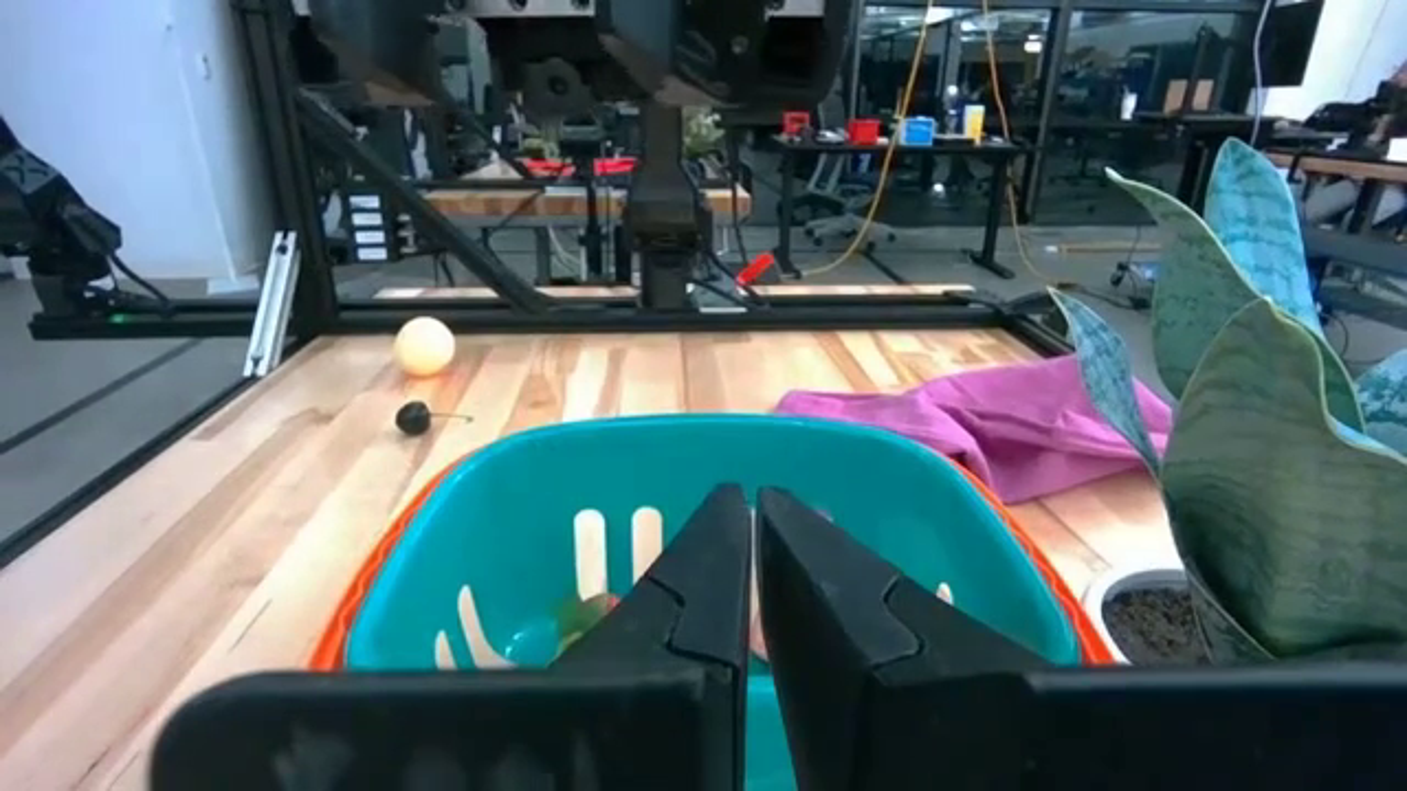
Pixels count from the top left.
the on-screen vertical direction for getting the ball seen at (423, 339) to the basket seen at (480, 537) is down
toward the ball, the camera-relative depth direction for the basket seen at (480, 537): farther
